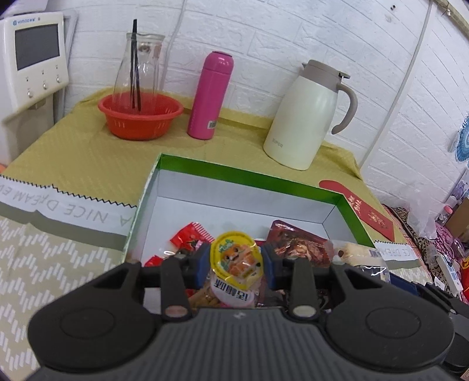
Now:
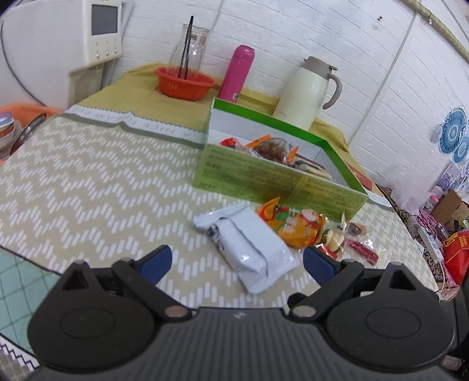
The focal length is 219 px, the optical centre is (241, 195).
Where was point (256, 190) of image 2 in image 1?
hidden
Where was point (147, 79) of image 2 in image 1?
[97, 111]
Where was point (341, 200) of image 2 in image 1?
hidden
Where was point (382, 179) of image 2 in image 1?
[396, 199]
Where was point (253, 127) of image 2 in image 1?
[229, 191]
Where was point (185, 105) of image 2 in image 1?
[137, 151]
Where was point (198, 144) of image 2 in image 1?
hidden
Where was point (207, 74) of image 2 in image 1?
[173, 95]
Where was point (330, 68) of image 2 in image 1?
[340, 75]
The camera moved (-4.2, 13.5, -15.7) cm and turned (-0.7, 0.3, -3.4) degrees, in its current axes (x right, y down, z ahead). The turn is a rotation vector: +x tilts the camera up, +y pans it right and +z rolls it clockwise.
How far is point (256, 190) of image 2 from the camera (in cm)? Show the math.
In image 1: hidden, so can't triangulate
Depth: about 29.9 cm
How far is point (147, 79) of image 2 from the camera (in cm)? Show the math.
In image 1: (97, 111)
Lens distortion: too large to triangulate
Depth: about 58.0 cm
